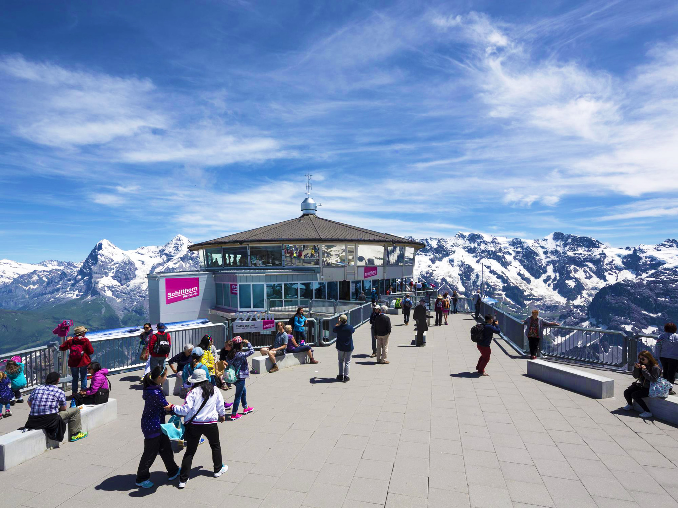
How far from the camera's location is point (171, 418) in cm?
628

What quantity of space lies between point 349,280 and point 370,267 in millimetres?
3037

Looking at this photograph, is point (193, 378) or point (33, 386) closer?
point (193, 378)

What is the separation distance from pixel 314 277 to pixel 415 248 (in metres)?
16.0

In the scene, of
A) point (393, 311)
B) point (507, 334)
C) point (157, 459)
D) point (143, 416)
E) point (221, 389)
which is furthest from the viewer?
point (393, 311)

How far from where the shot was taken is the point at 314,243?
1444 inches

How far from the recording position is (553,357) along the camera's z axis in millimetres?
13992

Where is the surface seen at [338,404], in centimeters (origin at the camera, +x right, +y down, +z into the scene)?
(-1, 359, 952)

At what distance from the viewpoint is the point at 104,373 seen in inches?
348

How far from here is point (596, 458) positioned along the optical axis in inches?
265

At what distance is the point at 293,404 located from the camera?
9633 mm

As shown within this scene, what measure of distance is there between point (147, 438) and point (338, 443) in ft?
10.7

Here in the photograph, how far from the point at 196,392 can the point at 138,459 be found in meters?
2.36

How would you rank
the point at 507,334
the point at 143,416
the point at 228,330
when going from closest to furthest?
the point at 143,416 < the point at 228,330 < the point at 507,334

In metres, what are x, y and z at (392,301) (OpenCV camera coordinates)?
(4.31, 3.78, 32.09)

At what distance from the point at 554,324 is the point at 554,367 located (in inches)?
118

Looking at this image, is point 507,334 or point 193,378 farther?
point 507,334

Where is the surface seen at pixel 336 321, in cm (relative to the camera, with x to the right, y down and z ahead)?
(-13, 311, 1848)

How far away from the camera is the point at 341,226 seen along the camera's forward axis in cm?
4628

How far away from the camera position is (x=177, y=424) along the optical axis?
6.30m

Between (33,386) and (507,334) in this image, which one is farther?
(507,334)

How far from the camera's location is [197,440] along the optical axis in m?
5.81

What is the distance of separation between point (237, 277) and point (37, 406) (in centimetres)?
2441
